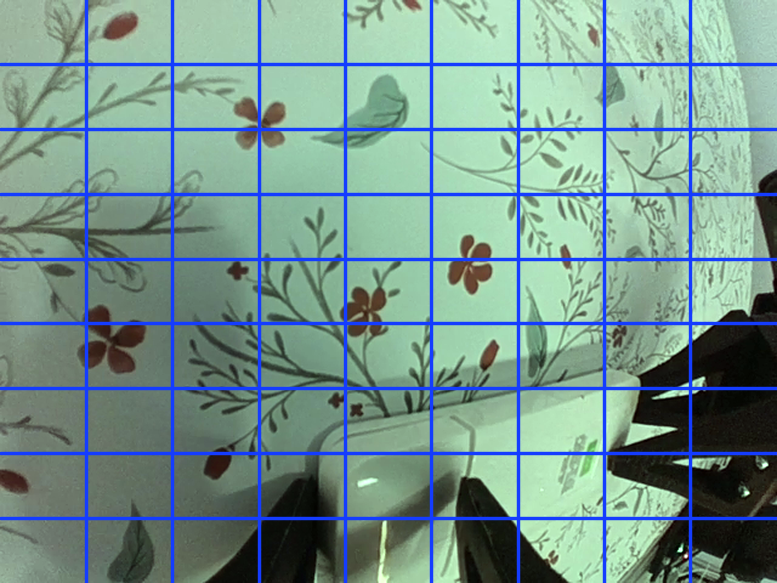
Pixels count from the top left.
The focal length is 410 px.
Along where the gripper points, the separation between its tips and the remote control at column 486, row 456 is 1.0 centimetres.
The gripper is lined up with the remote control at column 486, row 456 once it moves 2.6 centimetres right and 0.4 centimetres up.
